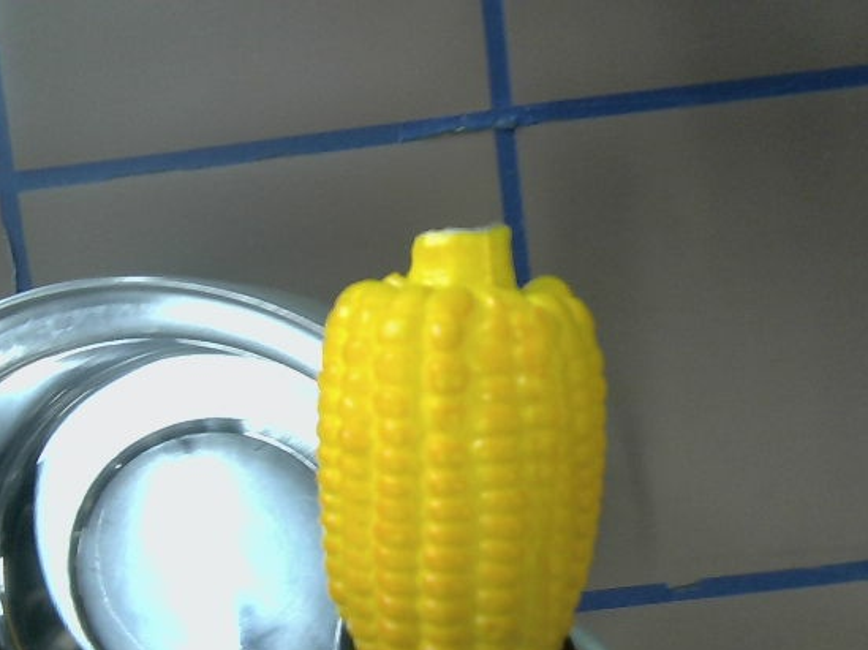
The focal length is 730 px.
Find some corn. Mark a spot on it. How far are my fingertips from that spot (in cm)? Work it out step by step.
Where the fingertips would meet: pixel (448, 646), depth: about 16.0 cm
Corn: pixel (462, 383), depth: about 11.8 cm
Forward = object depth - fingertip depth = 11.8 - 16.0 = -4.2 cm
Right of the fingertips: about -0.1 cm
Down from the fingertips: about -5.8 cm
Straight-line distance = sqrt(forward^2 + right^2 + down^2) = sqrt((-4.2)^2 + (-0.1)^2 + (-5.8)^2) = 7.2 cm
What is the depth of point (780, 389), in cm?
34.0
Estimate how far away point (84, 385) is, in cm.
24.8
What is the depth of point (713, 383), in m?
0.341
